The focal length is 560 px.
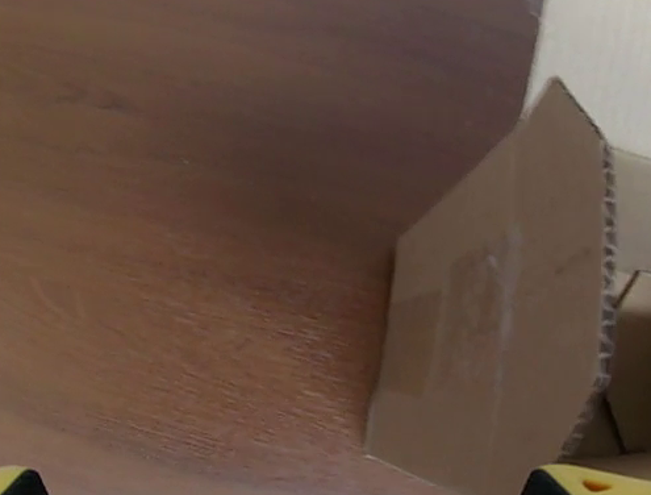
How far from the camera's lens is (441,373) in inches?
8.53

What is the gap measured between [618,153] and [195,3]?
1.020ft

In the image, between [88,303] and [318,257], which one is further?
[318,257]

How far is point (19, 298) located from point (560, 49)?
313 millimetres

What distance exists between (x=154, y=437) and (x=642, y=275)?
1.169 ft

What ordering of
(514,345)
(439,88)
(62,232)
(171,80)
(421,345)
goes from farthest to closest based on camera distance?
1. (439,88)
2. (171,80)
3. (62,232)
4. (421,345)
5. (514,345)

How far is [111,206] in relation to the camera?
0.321m

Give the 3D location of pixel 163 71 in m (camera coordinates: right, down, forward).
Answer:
(-0.109, -0.119, 0.353)

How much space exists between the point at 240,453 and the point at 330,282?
11.3 cm

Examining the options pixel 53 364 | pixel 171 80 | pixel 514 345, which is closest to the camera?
pixel 514 345

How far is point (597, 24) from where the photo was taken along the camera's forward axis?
0.611ft

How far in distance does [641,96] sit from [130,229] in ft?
0.927

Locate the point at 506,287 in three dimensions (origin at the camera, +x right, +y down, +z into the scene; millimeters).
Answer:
(58, 13, 170)

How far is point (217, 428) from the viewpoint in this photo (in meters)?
0.296

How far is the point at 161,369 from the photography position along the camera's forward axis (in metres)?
0.300

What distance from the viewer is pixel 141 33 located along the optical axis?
359 millimetres

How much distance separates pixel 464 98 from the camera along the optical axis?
386 mm

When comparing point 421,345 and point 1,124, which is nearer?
point 421,345

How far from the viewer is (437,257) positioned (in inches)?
10.04

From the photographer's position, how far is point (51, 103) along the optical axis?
13.11 inches

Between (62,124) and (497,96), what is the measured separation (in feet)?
1.023

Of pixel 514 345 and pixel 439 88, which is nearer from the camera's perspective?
pixel 514 345

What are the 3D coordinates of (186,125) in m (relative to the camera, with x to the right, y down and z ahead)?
(-0.089, -0.078, 0.344)
